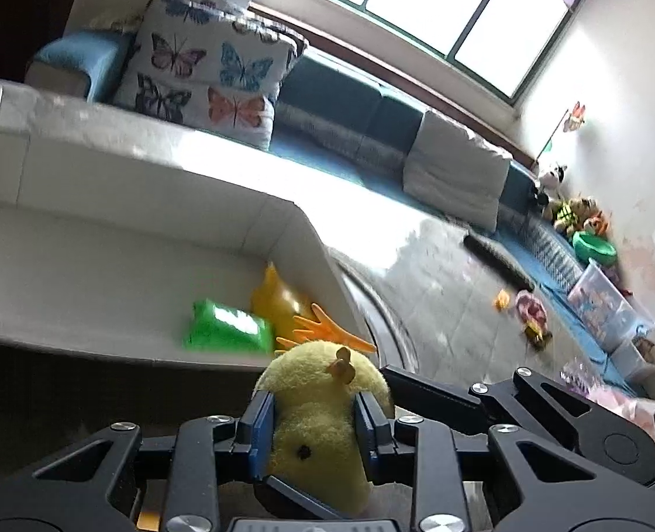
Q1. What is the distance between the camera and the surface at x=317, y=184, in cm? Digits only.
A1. 65.0

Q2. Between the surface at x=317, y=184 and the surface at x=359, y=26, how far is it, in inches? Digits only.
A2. 87.9

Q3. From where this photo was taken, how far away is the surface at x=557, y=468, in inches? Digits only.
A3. 2.9

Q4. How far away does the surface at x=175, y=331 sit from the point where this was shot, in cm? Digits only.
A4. 29.3

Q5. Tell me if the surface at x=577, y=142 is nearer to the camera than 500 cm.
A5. Yes

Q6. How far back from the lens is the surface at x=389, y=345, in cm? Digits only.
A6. 42.1

